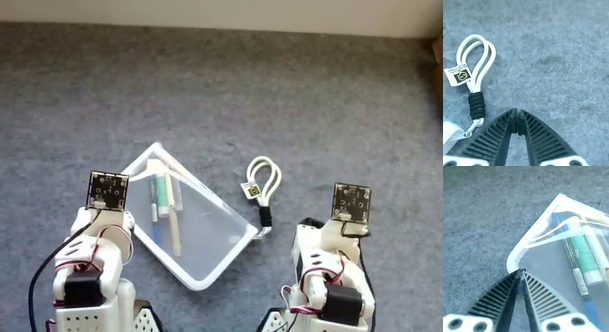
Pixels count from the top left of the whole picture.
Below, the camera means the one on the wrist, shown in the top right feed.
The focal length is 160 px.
[request] Find the distance between the black grip at (476,104) and the camera. (in mm) Leave out the unit.
[reply] 181
[request] How far is the surface at (510,117) from where the picture was taken? (in mm) Leave out the unit.
[reply] 118
[request] Compute the depth of the surface at (560,113) in camera coordinates. (in mm) Leave out the unit.
[reply] 185
[request] Could you tell me how far apart the surface at (603,131) and the black grip at (476,104) really are? (in mm) Leave out the unit.
[reply] 149
[request] Depth-wise, the surface at (486,25) or the surface at (553,97): which comes first?
[reply] surface at (553,97)
[request] How long would a straight line from the surface at (553,97) to the surface at (526,101) be? (in mm) Leave out the unit.
[reply] 34
